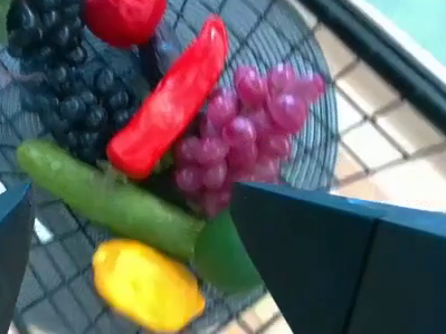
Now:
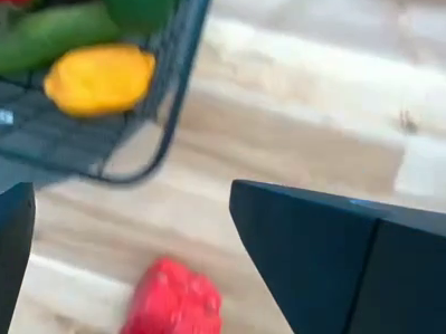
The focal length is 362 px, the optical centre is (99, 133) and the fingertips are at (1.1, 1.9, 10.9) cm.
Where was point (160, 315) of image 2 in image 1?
out of view
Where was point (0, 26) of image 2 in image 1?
[102, 178]
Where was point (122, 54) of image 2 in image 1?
[182, 282]
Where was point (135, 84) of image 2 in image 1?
[172, 321]
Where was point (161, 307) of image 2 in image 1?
out of view
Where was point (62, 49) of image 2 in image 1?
[133, 233]
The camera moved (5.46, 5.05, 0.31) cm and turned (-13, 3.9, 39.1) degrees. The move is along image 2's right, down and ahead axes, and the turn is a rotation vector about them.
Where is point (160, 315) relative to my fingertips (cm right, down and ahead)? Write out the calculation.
Match in image 1: out of view, so can't triangulate
Depth by eye ~ 23.7 cm
Right of the camera = (x - centre x) * depth / focal length = (160 - 99) * 23.7 / 362 = 4.0 cm
Down from the camera = (y - centre y) * depth / focal length = (315 - 133) * 23.7 / 362 = 11.9 cm
Offset = (right, down, depth) - fingertips = (4.0, 11.9, 23.7) - (1.1, 1.9, 10.9) = (2.9, 10.0, 12.8) cm
Would closing now pinch that exact spot? no
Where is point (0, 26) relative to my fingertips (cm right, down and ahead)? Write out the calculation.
Match in image 1: (102, 178)
Lens distortion: small
With the camera's turn undone = (102, 178) rotated by (13, -3.9, -39.1) degrees = (80, 98)
Disparity in x = 80 - 0 = 80 px
Pixels from centre = 80 - 99 = -19 px
Depth = (focal length * move right - pixels from centre * move ahead) / disparity = (362 * 5.46 - (-19) * 0.31) / 80 = (1976.52 - (-5.89)) / 80 = 1982.41 / 80 = 24.8 cm
Right of the camera = (x - centre x) * depth / focal length = (0 - 99) * 24.8 / 362 = -6.8 cm
Down from the camera = (y - centre y) * depth / focal length = (26 - 133) * 24.8 / 362 = -7.3 cm
Offset = (right, down, depth) - fingertips = (-6.8, -7.3, 24.8) - (1.1, 1.9, 10.9) = (-7.9, -9.2, 13.9) cm
Would closing now pinch that exact spot? no
